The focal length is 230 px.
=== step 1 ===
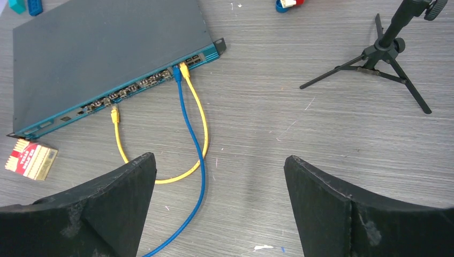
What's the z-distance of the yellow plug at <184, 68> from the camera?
42 cm
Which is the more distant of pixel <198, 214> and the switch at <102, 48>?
the switch at <102, 48>
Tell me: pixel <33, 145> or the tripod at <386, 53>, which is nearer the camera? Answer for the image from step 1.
the tripod at <386, 53>
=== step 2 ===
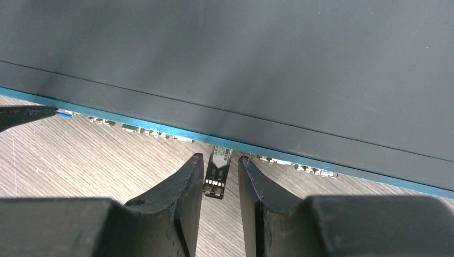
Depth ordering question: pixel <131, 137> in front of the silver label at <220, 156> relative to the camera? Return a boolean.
false
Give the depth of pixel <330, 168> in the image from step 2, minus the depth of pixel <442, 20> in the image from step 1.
-25 cm
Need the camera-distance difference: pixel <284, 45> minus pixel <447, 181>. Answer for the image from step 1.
11 cm
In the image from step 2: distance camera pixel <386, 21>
13 cm
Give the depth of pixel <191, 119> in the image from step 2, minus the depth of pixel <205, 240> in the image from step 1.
-23 cm
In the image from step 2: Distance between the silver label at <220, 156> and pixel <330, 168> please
6 cm
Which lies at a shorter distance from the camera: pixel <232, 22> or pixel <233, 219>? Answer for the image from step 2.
pixel <232, 22>
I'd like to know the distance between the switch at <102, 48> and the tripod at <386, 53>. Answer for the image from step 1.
50 cm
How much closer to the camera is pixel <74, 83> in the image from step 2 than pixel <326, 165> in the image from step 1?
22 cm
